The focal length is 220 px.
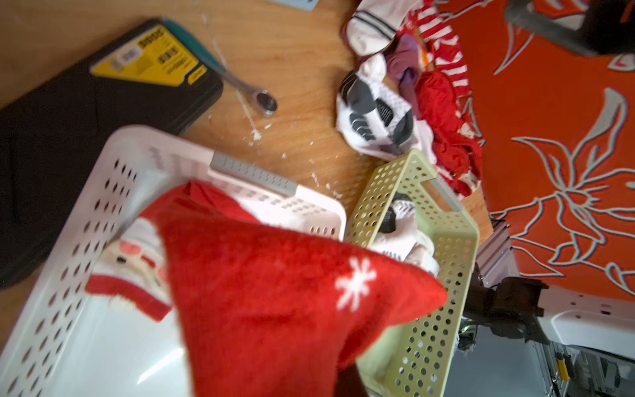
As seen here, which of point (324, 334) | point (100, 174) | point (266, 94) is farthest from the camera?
point (266, 94)

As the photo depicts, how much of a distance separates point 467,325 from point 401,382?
237 mm

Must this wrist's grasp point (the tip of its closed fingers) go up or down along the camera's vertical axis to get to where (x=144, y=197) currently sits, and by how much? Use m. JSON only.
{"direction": "up", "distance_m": 0.046}

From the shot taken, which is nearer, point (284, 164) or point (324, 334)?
point (324, 334)

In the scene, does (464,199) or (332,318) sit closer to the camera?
(332,318)

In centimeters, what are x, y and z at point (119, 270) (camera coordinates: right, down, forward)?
(-17.5, 6.4, 19.3)

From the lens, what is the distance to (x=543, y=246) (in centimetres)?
58.2

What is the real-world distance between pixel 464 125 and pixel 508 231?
0.37 m

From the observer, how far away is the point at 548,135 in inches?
20.54

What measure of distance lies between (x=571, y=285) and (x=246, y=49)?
87.2 centimetres

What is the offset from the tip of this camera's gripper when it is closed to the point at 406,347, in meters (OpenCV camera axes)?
(0.137, 0.182, 0.261)

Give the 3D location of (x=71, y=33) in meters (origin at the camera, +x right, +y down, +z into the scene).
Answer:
(-0.239, -0.142, 0.212)

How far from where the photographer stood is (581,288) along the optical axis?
21.42 inches

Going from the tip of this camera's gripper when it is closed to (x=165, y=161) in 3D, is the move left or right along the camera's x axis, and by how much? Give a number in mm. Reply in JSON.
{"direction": "left", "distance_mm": 140}

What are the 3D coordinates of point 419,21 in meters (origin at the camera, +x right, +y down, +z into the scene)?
(0.231, -0.376, 0.523)

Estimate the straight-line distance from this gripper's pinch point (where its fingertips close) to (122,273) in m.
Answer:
0.20

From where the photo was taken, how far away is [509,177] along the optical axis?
60.4 cm

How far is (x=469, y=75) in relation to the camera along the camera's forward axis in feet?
2.02

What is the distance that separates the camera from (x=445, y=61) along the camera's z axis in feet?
1.74

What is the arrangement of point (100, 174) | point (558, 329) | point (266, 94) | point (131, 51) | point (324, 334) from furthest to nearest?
point (558, 329)
point (266, 94)
point (131, 51)
point (100, 174)
point (324, 334)

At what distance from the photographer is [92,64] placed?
0.20m

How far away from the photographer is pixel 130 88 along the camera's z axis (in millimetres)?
210

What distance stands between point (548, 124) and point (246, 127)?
671 millimetres

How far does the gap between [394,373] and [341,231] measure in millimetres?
265

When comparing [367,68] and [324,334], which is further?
[367,68]

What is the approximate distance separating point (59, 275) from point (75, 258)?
0.01 metres

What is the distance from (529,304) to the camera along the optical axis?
0.35 meters
